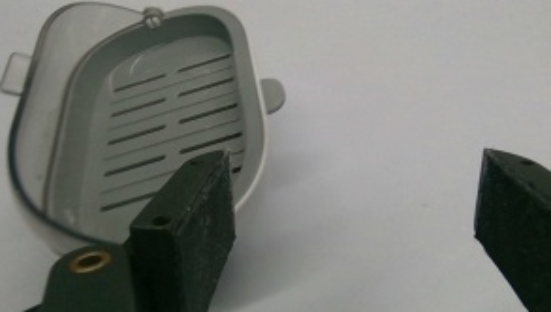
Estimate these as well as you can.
### Which has more distance from the camera: the surface at (296, 192) or the surface at (81, 215)?
Options: the surface at (296, 192) | the surface at (81, 215)
the surface at (296, 192)

### which is deeper the surface at (8, 220) or the surface at (440, 34)
Options: the surface at (8, 220) | the surface at (440, 34)
the surface at (440, 34)

### Find the depth of the surface at (38, 106).
Options: 7.8 cm | 29.5 cm | 15.2 cm | 57.2 cm
15.2 cm

### I want to know how far the surface at (320, 217) is from the camera.
Options: 81.6 cm | 39.2 cm | 18.9 cm | 169.5 cm
18.9 cm

### How far are the surface at (81, 215) and the surface at (8, 220) from each other?
Options: 3.7 cm | 2.6 cm | 7.6 cm | 5.3 cm
5.3 cm

### Please compute the straight-line distance between the surface at (296, 192) and the surface at (277, 294).
Options: 5.0 cm | 9.7 cm
5.0 cm

